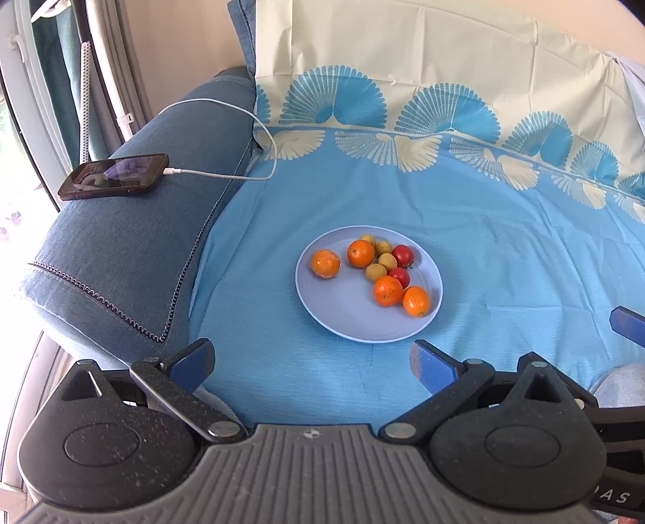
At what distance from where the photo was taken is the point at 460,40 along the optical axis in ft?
1.597

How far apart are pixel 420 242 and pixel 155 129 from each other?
1.559ft

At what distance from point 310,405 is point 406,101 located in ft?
2.180

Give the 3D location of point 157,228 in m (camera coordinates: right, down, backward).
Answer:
(-0.184, -0.049, -0.317)

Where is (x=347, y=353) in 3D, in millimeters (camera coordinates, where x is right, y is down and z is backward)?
(38, 97, -338)

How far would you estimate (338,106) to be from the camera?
63.8 cm

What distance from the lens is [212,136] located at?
45.9 cm

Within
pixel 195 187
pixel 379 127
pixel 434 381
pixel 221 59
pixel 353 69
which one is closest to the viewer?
pixel 434 381

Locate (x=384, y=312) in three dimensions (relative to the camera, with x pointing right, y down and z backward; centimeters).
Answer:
(8.9, 5.3, -37.0)

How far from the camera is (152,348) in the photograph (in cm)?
28.0

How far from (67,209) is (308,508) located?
1.332 feet

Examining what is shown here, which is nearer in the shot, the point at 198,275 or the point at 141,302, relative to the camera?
the point at 141,302

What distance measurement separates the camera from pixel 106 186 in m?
0.292

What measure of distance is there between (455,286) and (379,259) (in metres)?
0.119

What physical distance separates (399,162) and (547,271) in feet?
1.217

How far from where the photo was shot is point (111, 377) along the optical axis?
81 millimetres

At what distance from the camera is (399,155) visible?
0.604 metres

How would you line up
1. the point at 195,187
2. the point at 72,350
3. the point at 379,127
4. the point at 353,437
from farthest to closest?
the point at 379,127 → the point at 195,187 → the point at 72,350 → the point at 353,437

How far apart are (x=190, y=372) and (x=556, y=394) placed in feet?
0.436

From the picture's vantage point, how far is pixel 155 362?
92mm

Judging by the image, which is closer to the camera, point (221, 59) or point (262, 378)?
point (262, 378)

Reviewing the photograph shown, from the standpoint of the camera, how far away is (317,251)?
0.405 m

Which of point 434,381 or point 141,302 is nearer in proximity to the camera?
point 434,381
